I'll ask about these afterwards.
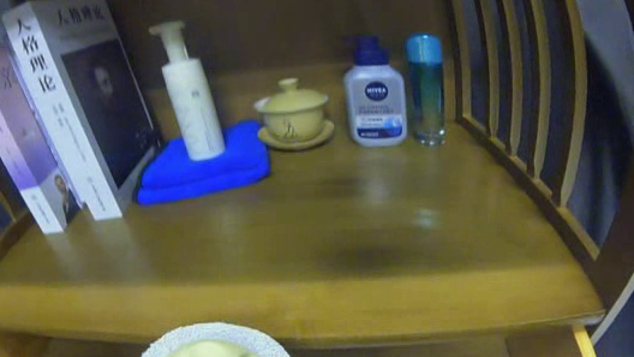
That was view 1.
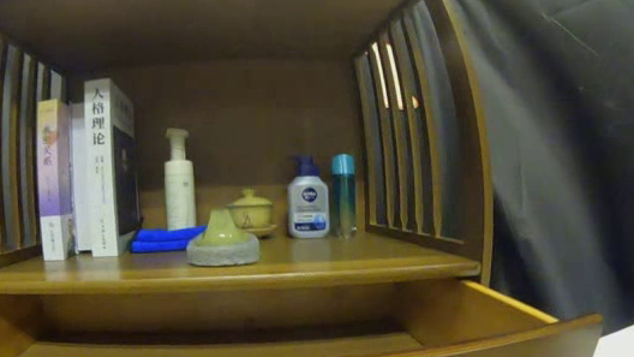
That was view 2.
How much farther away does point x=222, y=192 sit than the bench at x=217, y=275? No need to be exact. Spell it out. Thirty-five centimetres
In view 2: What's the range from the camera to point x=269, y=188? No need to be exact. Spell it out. Sixty-nine centimetres
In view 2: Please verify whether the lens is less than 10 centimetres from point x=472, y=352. No
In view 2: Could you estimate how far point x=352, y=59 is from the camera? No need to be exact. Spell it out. Seventy-four centimetres
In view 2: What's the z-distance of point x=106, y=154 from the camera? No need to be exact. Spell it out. Forty-five centimetres
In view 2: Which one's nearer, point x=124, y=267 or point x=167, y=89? Point x=124, y=267
